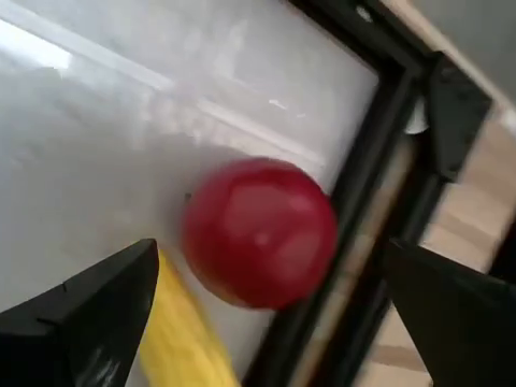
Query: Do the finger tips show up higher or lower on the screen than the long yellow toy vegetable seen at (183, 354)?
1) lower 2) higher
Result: 2
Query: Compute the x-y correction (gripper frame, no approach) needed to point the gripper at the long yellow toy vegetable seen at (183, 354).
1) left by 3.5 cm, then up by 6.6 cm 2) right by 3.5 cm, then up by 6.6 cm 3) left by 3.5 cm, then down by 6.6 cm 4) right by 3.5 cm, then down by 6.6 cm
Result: 3
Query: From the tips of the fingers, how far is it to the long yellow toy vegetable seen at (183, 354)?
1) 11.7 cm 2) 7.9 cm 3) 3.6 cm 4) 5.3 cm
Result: 2
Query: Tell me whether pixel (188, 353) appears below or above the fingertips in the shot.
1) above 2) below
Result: 2
